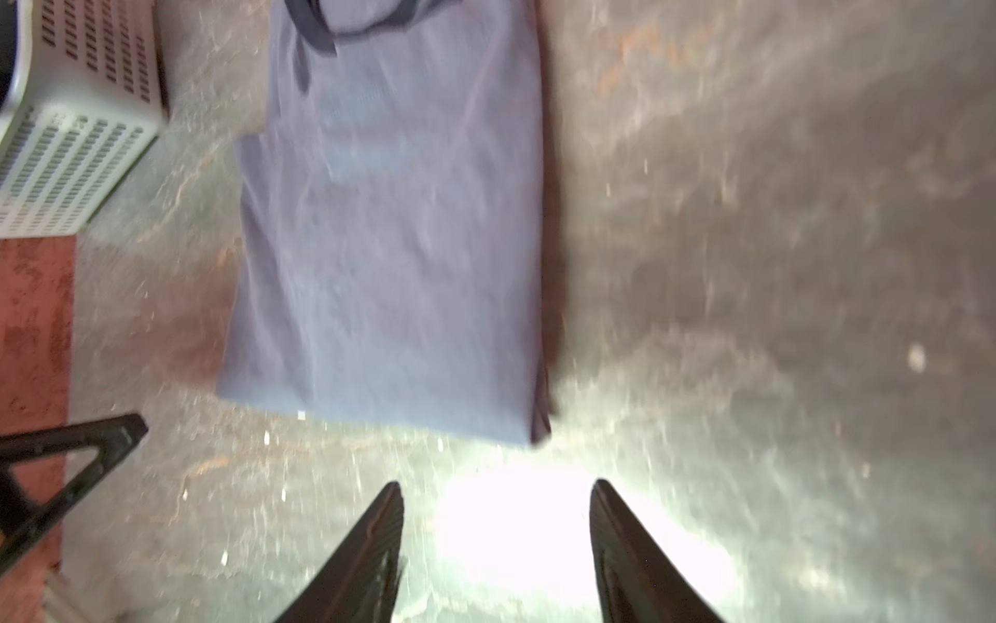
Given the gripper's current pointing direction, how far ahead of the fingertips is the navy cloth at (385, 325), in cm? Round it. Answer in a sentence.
Measured along the approach axis, the fingertips are short of the navy cloth at (385, 325) by 11 centimeters.
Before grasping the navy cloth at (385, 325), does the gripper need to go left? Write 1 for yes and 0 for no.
1
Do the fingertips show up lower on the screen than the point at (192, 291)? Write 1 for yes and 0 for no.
1.
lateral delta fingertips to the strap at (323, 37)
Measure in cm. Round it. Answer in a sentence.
The off-center distance of the strap at (323, 37) from the gripper centerline is 12 centimeters left.
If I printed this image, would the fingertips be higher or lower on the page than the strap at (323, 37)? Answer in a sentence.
In the image, the fingertips appear lower than the strap at (323, 37).
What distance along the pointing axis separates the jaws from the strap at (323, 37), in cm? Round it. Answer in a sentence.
The remaining forward travel before the fingers are even with the strap at (323, 37) is 25 centimeters.
